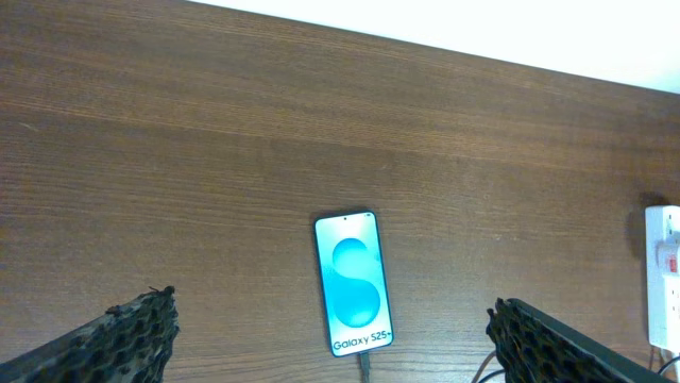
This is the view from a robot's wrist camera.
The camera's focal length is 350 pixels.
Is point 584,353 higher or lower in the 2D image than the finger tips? In the 2D image, point 584,353 appears lower than the finger tips.
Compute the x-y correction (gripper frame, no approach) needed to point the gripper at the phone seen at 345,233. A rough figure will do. Move 1 cm to the right and 15 cm down.
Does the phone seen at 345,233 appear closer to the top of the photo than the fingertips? Yes.
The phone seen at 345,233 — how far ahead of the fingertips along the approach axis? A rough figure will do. It's 27 cm.
